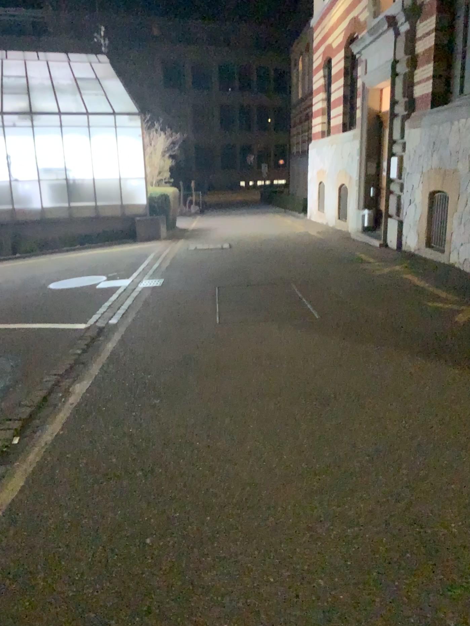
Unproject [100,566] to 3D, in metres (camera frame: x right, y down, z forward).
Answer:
(-0.55, 1.04, 2.22)

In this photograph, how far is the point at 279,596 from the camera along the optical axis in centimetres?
200

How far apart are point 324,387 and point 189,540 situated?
189cm

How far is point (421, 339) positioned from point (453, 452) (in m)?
2.04

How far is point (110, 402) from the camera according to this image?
392 centimetres

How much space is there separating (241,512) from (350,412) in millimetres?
1276

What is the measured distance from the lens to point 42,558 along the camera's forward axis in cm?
229

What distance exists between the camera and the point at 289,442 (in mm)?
3166

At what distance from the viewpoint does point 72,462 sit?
3.08m

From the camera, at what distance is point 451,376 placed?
3.99 m

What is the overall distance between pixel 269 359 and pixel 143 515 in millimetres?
2244

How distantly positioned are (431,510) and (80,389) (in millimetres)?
2748

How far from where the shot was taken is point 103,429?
11.4ft

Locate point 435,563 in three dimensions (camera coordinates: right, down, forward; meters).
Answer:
(0.79, 0.99, 2.13)

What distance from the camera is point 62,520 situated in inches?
99.9

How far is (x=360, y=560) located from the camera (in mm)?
2161

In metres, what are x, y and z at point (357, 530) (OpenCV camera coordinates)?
(0.53, 0.94, 2.34)

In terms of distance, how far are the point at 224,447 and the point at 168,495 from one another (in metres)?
0.54
